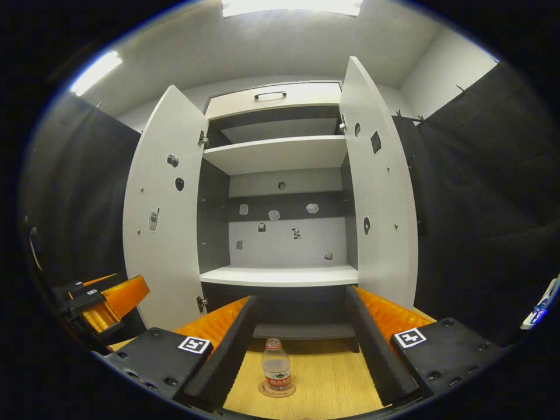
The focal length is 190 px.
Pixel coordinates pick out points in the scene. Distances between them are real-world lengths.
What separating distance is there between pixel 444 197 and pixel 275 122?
40.54 inches

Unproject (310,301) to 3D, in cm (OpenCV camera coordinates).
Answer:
(12.4, 44.1, 70.1)

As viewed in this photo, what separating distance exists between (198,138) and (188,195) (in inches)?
8.46

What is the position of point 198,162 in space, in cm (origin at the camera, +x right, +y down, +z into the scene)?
(-26.2, -17.0, 53.5)

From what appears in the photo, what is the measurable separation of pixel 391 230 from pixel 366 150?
212mm

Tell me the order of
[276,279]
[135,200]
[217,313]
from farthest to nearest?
[276,279] → [135,200] → [217,313]

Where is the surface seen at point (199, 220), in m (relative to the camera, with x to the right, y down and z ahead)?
(-0.255, 0.035, 0.549)

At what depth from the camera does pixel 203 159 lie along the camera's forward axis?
0.578 meters

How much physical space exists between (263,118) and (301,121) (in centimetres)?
14.6

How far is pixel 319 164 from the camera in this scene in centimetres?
75.9

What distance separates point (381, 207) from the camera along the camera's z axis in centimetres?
31.0

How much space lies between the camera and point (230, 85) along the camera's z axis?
174.1 centimetres

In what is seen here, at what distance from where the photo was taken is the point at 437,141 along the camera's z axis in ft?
2.653

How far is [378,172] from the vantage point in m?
0.308

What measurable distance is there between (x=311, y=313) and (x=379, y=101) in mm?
769

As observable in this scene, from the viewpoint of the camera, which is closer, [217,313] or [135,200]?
[217,313]

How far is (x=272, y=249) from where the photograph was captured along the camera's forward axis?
31.14 inches

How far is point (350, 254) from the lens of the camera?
2.158ft

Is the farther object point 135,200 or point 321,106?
point 321,106

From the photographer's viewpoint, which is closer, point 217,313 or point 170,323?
point 217,313

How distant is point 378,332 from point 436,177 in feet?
3.947

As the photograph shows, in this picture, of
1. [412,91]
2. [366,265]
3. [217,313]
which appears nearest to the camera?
[217,313]

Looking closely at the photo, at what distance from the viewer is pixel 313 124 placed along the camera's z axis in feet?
2.157
